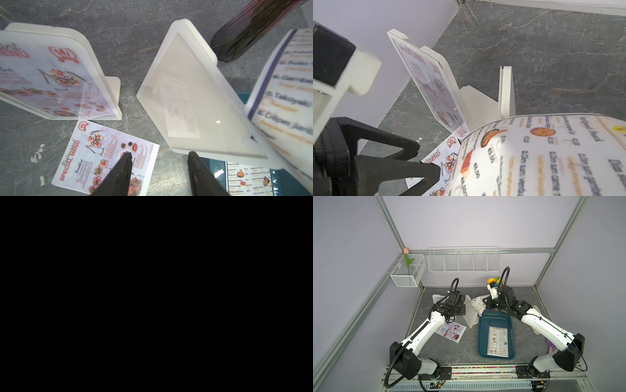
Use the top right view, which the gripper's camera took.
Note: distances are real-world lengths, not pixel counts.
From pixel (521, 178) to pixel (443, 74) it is 231 mm.
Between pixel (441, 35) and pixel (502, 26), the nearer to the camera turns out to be pixel (502, 26).
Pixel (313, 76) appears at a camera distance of 155 mm.
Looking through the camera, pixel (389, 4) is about 641 mm away.
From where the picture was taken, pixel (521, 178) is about 94 mm away.
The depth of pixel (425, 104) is 605 mm.
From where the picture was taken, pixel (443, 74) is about 311 mm away.
